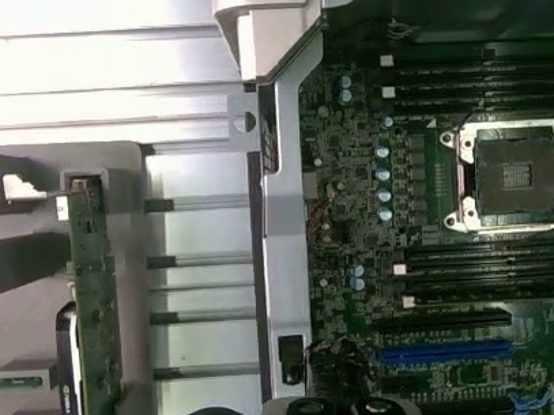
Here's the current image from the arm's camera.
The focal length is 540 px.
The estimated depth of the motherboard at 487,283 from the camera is 35.4 cm.
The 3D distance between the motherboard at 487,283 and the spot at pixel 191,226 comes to 20.8 cm.
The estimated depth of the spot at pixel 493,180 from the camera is 35.2 cm.
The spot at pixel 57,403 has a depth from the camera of 37.8 cm.
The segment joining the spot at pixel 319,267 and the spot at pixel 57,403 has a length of 20.5 cm.
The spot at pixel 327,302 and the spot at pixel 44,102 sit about 24.0 cm from each other.
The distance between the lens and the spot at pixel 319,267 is 35.8 cm.
